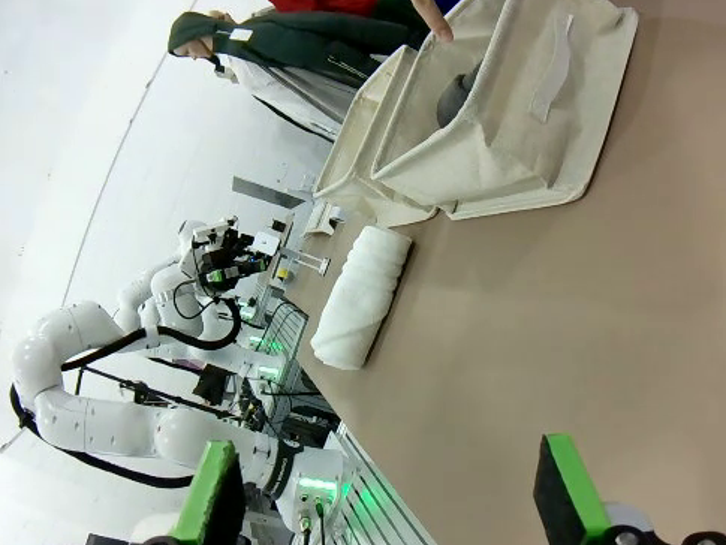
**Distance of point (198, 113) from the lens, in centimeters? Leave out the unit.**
450.5

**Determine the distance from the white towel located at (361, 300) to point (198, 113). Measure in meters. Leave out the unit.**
4.282

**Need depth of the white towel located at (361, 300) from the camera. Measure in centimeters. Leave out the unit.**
74.8

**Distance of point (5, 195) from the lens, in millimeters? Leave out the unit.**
3967

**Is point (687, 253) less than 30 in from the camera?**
yes

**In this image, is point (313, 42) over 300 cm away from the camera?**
no

